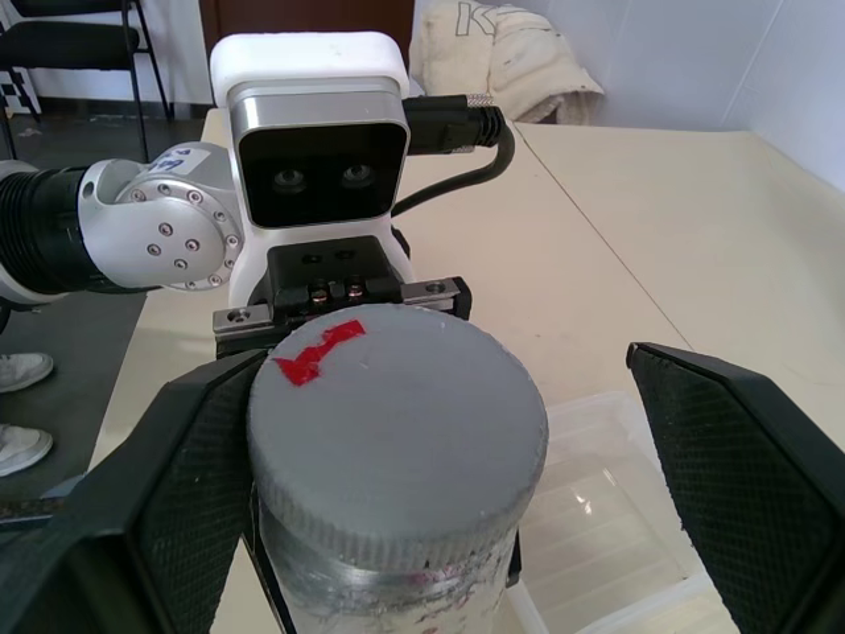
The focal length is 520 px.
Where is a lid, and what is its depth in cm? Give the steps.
Position in the image: (400, 429)
Edge pixels: (250, 438), (547, 438)
Span in pixels = 547 - 250 = 297 px
Physical span ≈ 4.5 cm
Depth = focal length · physical span / span in pixels = 520 · 4.5 / 297 = 7.9 cm
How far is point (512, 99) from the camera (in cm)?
110.8
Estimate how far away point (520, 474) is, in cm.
7.6
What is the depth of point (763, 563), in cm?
6.5
